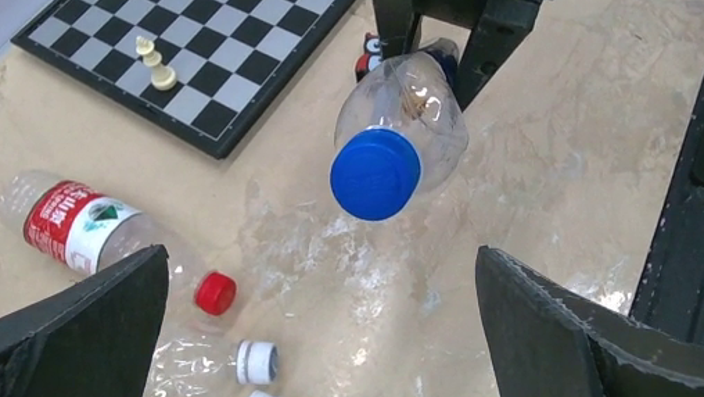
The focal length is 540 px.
Work out how far left or right the bottle at <401, 110> is from the claw. In cm, please. Roughly is fine. Digits only. Count right as positive.

3

Is the target, the blue cap, left or right of where the fingers are?

right

How far past the fingertips, in the pointing direction, is the bottle at <401, 110>? In cm, please. Roughly is fine. Digits only.

9

